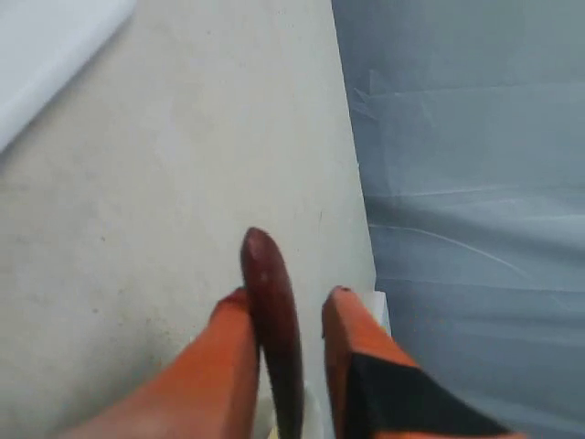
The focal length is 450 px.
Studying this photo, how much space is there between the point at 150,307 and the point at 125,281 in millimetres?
20

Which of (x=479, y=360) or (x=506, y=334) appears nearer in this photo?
(x=506, y=334)

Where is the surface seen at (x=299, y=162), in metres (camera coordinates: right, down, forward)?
(0.007, -0.029, 0.355)

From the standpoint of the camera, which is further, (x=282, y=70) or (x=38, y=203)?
(x=282, y=70)

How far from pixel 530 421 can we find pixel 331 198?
1352 millimetres

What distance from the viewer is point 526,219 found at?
30.85 inches

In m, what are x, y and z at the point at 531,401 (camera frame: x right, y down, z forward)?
(0.684, 0.574, 1.293)

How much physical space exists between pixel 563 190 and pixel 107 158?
0.753 metres

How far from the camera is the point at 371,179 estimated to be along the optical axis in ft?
2.592

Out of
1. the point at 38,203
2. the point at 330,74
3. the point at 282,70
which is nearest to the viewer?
the point at 38,203

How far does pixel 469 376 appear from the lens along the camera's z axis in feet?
4.182

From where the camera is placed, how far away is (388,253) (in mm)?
943

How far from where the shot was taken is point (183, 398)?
0.232 ft

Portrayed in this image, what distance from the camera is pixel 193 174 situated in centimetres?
20.0

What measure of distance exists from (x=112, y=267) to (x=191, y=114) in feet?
0.255

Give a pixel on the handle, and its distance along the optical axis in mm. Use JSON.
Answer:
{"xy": [270, 303], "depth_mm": 105}

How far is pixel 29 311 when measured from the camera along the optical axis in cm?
12.0

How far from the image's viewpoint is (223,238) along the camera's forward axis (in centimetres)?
23.0
